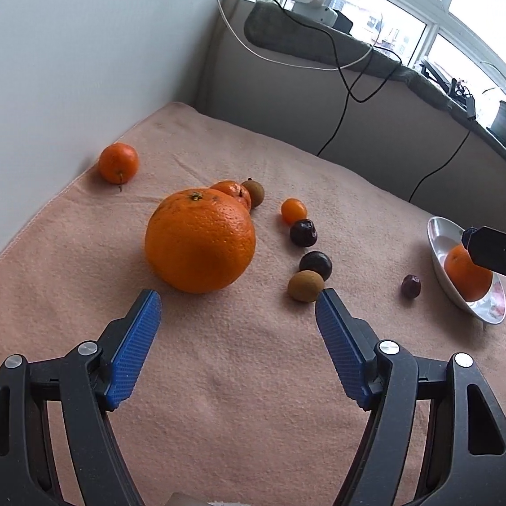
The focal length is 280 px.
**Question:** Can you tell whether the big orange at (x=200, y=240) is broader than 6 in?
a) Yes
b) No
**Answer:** b

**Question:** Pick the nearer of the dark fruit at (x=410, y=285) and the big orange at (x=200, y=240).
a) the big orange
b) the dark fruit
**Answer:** a

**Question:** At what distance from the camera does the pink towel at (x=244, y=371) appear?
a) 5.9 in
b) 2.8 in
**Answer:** a

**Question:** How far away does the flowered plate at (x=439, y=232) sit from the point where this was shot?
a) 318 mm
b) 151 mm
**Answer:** a

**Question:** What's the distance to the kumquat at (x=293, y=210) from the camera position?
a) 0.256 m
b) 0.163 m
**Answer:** a

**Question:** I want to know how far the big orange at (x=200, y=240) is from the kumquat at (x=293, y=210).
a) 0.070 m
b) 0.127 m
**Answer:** b

